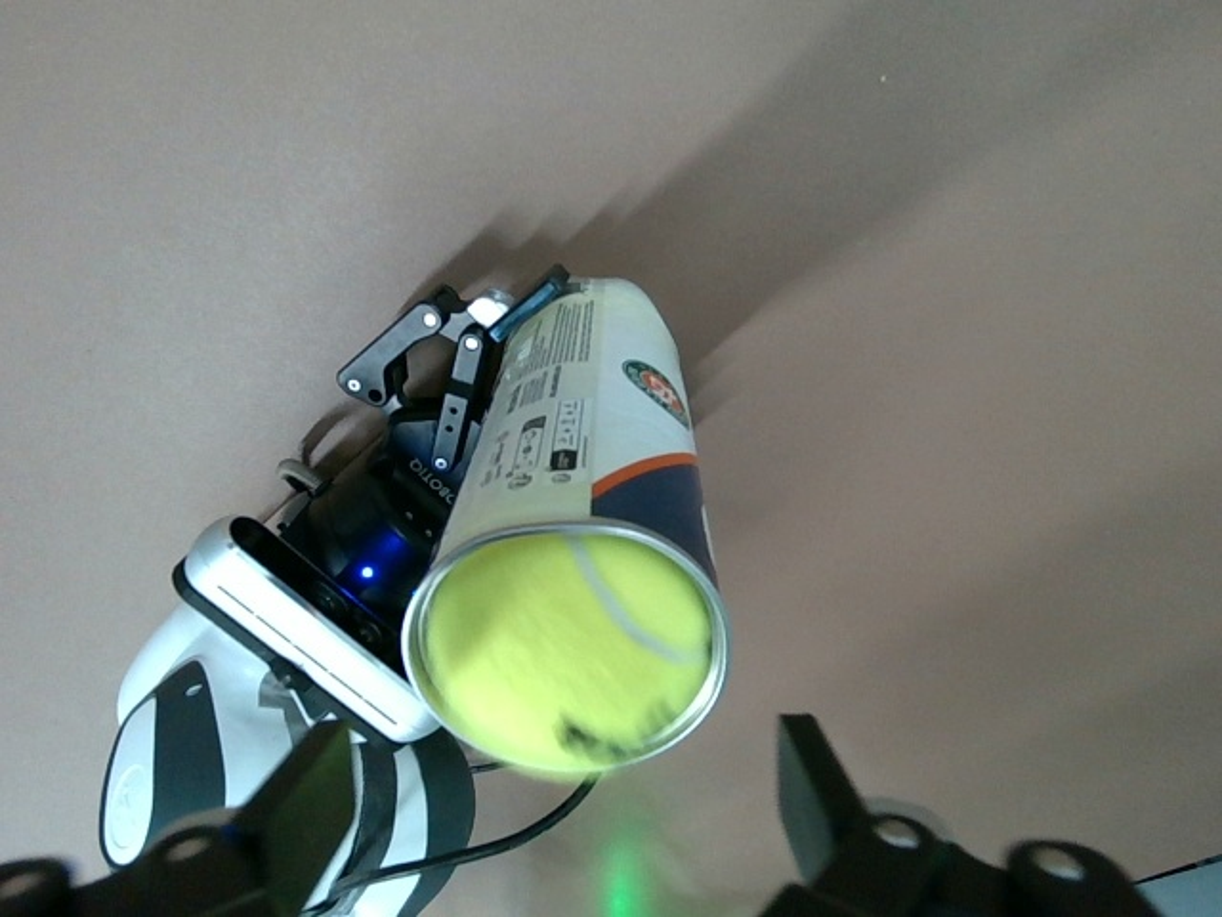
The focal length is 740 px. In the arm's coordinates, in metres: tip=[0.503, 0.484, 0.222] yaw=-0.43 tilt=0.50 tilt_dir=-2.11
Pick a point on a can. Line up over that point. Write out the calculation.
Can: at (583, 459)
Where the gripper would land: (571, 695)
Gap right in the picture: about 0.001 m
Gap up in the picture: about 0.046 m
Picture right, in the arm's axes = (cos(yaw), sin(yaw)) = (cos(-0.43), sin(-0.43)) = (0.909, -0.417)
Picture up, in the arm's axes = (-sin(yaw), cos(yaw)) = (0.417, 0.909)
Move = gap right * picture right + gap up * picture up = 0.001 * (0.909, -0.417) + 0.046 * (0.417, 0.909) = (0.020, 0.041) m
Target = tip + move = (0.503, 0.484) + (0.020, 0.041) = (0.523, 0.525) m
Distance to move = sqrt(0.020^2 + 0.041^2) = 0.046 m
Lined up already (within 0.02 m)? 0.046 >= 0.02, so no
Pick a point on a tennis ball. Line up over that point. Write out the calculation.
Tennis ball: at (566, 640)
Where the gripper would land: (571, 695)
Gap right in the picture: about -0.001 m
Gap up in the picture: about 0.015 m
Picture right, in the arm's axes = (cos(yaw), sin(yaw)) = (cos(-0.43), sin(-0.43)) = (0.909, -0.417)
Picture up, in the arm's axes = (-sin(yaw), cos(yaw)) = (0.417, 0.909)
Move = gap right * picture right + gap up * picture up = -0.001 * (0.909, -0.417) + 0.015 * (0.417, 0.909) = (0.005, 0.014) m
Target = tip + move = (0.503, 0.484) + (0.005, 0.014) = (0.508, 0.498) m
Distance to move = sqrt(0.005^2 + 0.014^2) = 0.015 m
Lined up already (within 0.02 m)? 0.015 < 0.02, so yes
